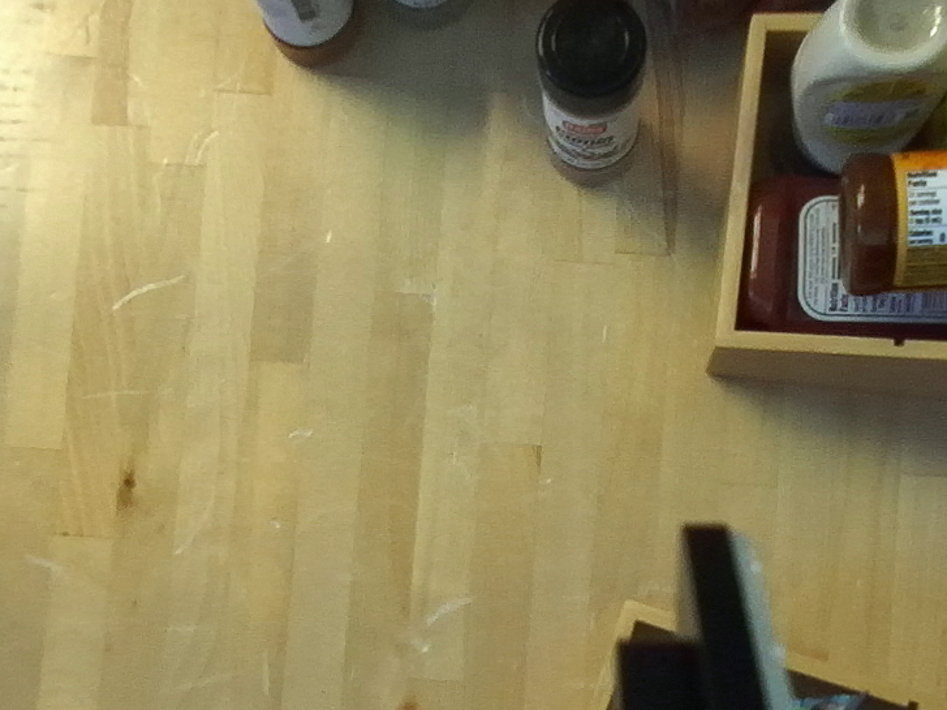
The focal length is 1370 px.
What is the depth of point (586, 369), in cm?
64.5
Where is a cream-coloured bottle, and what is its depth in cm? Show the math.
Location: (873, 68)
Opposite edges: (815, 27), (932, 113)
Apparent size = √((932 - 815)² + (113 - 27)²) = 145 px
Real size ≈ 5.7 cm
Depth = focal length × real size / apparent size = 1370 × 5.7 / 145 = 53.9 cm
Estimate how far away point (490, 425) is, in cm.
64.4
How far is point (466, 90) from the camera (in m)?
0.653
